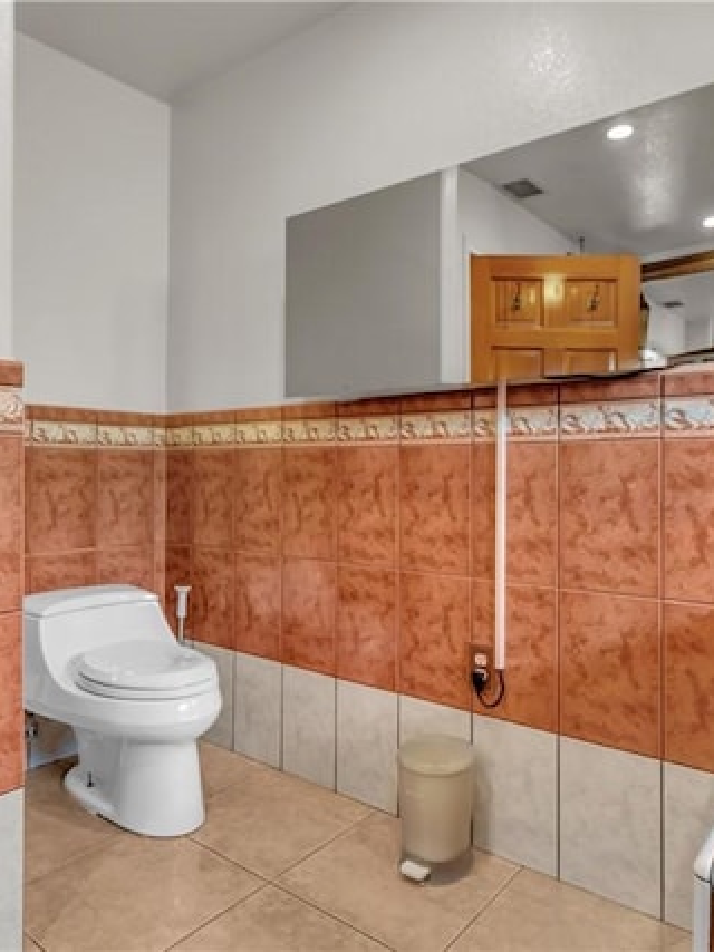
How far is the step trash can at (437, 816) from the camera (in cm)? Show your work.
Edges: (423, 734), (423, 881)
Physical size ≈ 38.3 cm
Size in the image = 881 - 734 = 147 px
Focal length ≈ 660 px
Depth = focal length × physical size / size in the image = 660 × 38.3 / 147 = 172.0 cm
